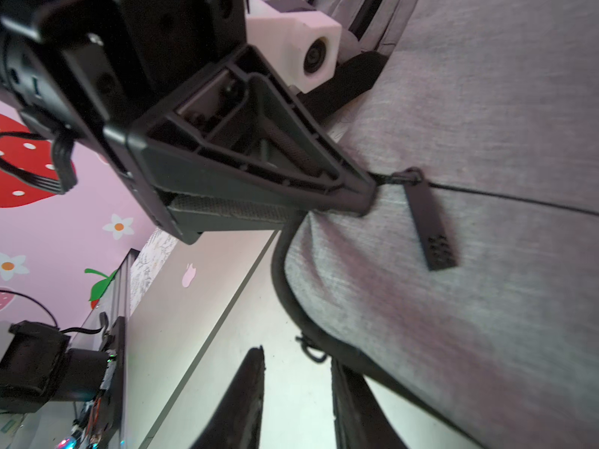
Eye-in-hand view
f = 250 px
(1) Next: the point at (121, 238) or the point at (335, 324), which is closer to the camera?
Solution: the point at (335, 324)
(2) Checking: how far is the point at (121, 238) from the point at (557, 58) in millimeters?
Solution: 759 millimetres
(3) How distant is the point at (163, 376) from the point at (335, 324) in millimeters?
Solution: 292 millimetres
